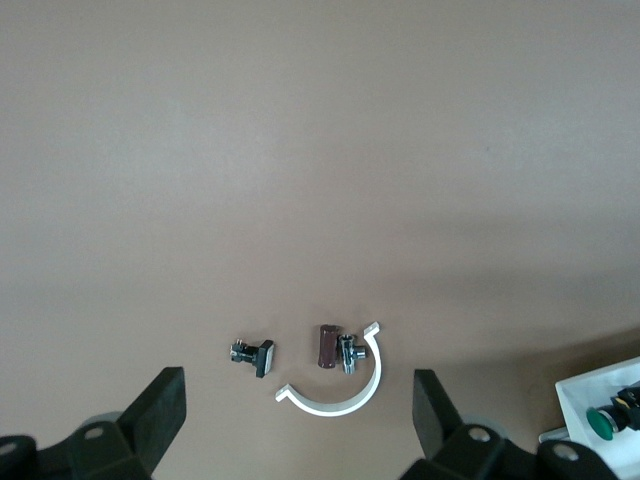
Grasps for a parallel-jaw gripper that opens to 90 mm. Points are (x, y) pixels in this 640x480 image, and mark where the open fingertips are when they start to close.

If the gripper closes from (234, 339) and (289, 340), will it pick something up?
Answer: No

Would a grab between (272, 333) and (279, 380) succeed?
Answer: No

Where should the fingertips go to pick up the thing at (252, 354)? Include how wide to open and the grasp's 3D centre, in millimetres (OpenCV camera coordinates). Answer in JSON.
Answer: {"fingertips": [[254, 331], [263, 383]], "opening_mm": 88, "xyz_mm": [-101, 179, 610]}

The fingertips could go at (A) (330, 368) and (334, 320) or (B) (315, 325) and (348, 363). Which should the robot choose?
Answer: A

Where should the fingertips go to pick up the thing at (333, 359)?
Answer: [[327, 317], [327, 370]]

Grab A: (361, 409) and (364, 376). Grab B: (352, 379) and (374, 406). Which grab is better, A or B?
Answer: B

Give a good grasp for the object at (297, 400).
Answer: [[345, 392], [371, 400]]

